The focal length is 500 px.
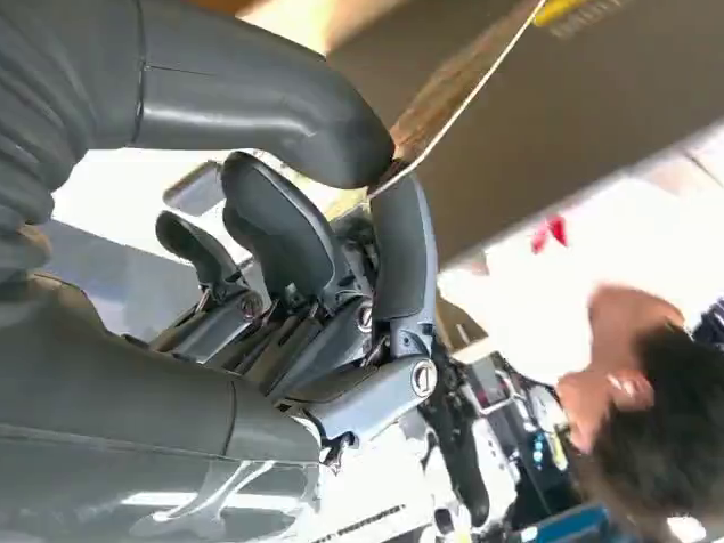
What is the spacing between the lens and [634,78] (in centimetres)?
27.1

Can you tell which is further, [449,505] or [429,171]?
[449,505]

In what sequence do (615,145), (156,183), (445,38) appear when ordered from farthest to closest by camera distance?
(156,183) → (445,38) → (615,145)

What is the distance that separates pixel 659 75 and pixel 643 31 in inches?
1.49

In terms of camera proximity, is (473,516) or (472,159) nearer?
(472,159)

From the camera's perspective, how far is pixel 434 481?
1.769m

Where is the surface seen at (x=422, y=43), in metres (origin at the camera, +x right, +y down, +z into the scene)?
(0.045, -0.170, 0.366)

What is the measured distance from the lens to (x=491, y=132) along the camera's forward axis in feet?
0.987

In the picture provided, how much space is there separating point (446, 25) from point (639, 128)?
17.1 centimetres

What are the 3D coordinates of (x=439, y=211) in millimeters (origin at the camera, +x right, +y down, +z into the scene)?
(47, -36, 293)

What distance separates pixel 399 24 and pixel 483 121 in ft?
0.449

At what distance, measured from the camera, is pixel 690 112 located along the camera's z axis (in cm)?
24.7

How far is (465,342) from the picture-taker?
8.073 ft

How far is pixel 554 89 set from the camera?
0.963 ft

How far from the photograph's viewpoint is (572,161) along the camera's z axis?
267 mm

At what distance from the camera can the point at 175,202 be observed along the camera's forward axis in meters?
0.522

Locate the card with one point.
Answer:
(455,83)

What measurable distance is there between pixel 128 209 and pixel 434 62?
349 millimetres
